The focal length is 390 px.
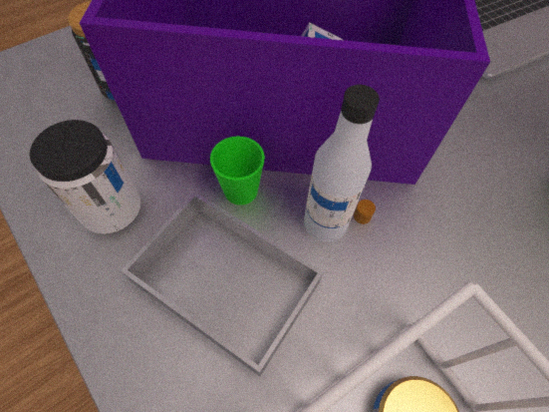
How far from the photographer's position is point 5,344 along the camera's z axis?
1239mm

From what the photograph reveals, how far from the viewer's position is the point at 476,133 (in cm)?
61.1

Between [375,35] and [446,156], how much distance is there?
0.844 ft

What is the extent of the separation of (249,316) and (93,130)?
27.1cm

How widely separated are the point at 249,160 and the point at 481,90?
0.434m

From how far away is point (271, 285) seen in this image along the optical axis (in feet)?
1.575

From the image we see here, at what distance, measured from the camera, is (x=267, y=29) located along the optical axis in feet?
2.274

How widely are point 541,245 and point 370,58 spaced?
1.178 ft

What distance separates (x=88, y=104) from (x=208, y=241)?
1.038 feet

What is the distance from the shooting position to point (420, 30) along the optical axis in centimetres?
56.4

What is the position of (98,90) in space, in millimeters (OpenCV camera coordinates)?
(-285, -187, 639)

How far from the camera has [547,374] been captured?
11.23 inches

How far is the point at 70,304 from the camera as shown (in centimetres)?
46.9

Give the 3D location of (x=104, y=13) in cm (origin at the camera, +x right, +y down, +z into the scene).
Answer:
(-17.5, -19.8, 40.5)

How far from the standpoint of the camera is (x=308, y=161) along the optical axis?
53.8 cm

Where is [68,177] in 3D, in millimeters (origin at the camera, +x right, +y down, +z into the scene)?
(-209, -29, 401)

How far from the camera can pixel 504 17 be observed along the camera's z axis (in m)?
0.738
